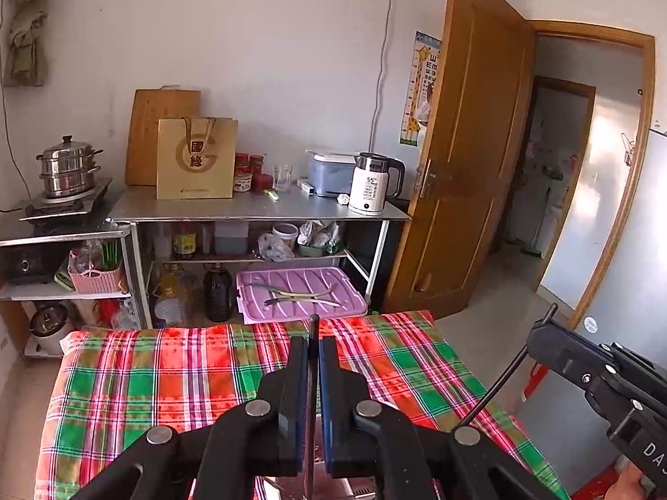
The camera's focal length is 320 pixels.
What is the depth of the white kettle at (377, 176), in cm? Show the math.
True size: about 24.0 cm
Opposite edges: (373, 214), (380, 155)
Apparent size = sqrt((380 - 373)^2 + (214 - 155)^2) = 59 px
Depth = focal length * true size / apparent size = 320 * 24.0 / 59 = 130.2 cm
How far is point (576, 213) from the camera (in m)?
2.008
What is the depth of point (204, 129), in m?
1.057
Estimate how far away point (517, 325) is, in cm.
197.7
